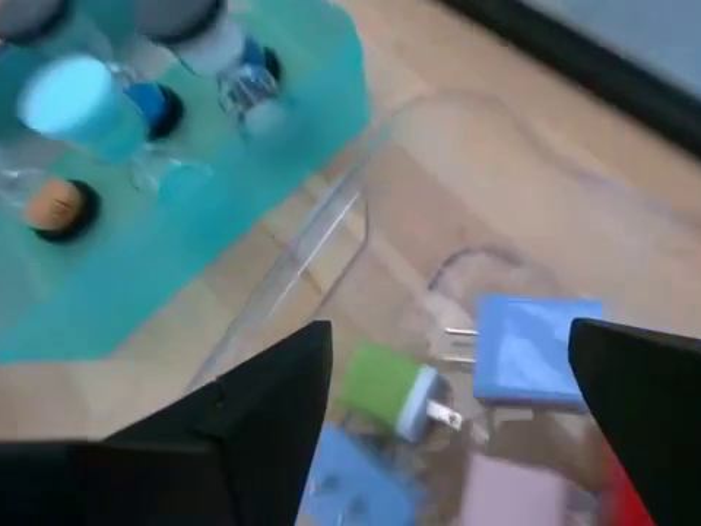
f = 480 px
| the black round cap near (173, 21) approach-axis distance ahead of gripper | 0.15m. |
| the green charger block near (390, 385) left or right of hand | Left. |
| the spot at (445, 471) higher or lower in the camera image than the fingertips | Lower. |
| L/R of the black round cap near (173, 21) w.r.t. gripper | Left. |
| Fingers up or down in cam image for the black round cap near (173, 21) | Up. |
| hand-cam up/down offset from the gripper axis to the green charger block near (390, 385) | 0.07m down. |
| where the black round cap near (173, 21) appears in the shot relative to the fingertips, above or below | Above. |
